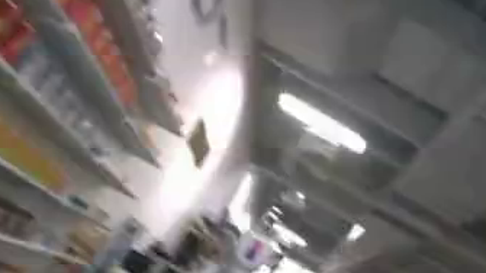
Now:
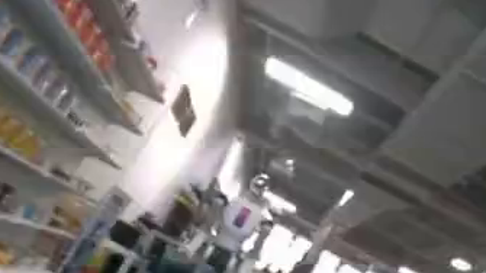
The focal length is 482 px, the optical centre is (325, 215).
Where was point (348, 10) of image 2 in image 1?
[363, 51]
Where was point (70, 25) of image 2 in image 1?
[99, 62]
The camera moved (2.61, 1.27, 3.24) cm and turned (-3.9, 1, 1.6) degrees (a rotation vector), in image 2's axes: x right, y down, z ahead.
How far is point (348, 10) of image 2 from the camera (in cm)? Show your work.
Match in image 1: (363, 51)
Lens distortion: small
With the camera's turn undone = (363, 51) rotated by (3.9, -1, -1.6) degrees = (350, 13)
Parallax in y = 13 − 10 = 3 px, too small to triangulate
Depth by eye ≈ 490.9 cm
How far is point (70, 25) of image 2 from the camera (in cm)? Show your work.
Match in image 1: (99, 62)
Lens distortion: small
With the camera's turn undone = (99, 62) rotated by (3.9, -1, -1.6) degrees = (78, 30)
Parallax in x = 78 − 70 = 8 px, too small to triangulate
Depth by eye ≈ 223.4 cm
